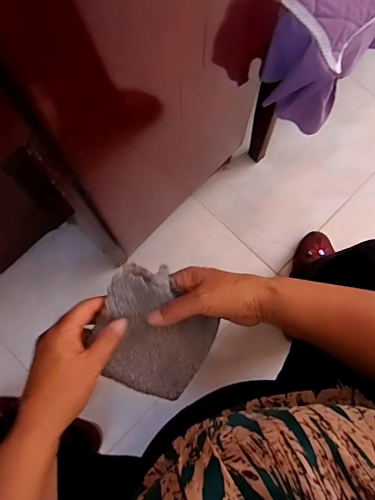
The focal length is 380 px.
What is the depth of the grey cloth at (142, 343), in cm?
39.8
